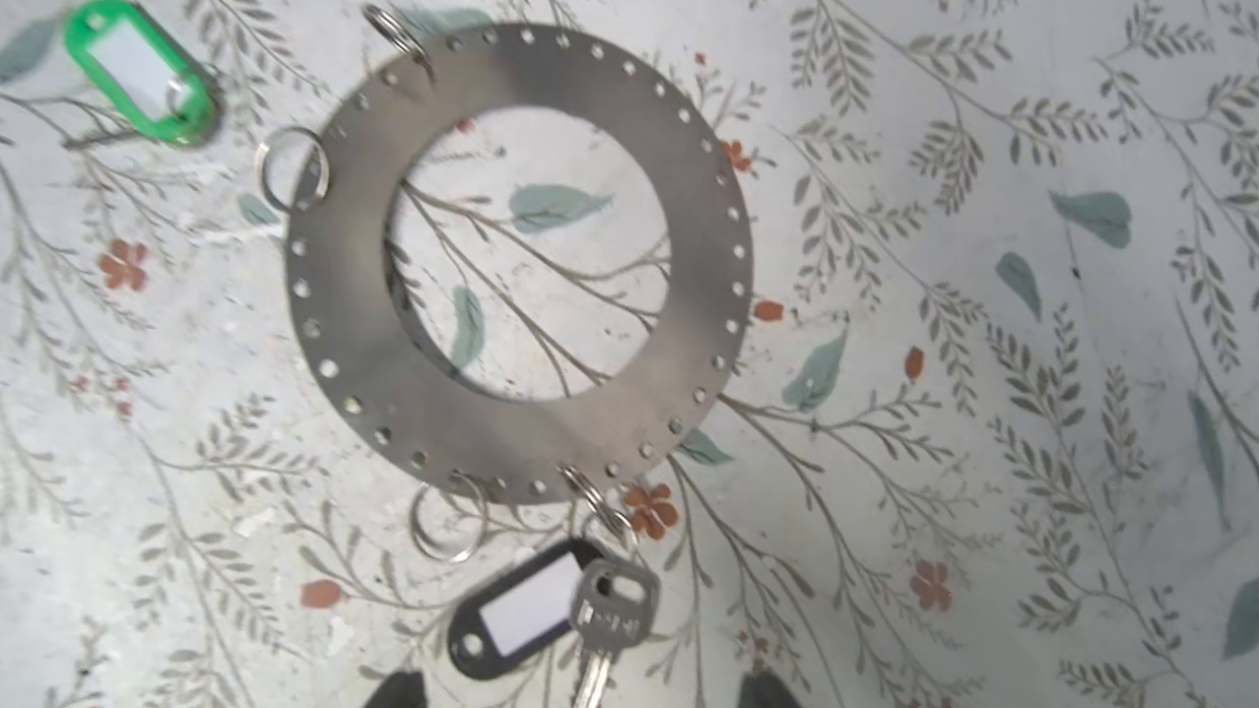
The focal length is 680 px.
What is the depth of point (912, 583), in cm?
20.8
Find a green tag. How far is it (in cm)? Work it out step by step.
Pixel: (136, 70)
Edges: (77, 9), (208, 136)
Span in pixels = sqrt((208 - 77)^2 + (136 - 9)^2) = 182 px
True span ≈ 5.2 cm
Depth = focal length * true span / span in pixels = 680 * 5.2 / 182 = 19.4 cm
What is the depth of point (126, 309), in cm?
19.0
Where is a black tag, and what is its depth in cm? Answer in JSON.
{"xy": [517, 608], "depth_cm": 19.1}
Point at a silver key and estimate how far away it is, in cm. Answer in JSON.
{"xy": [605, 636], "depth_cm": 19.3}
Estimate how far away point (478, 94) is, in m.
0.213
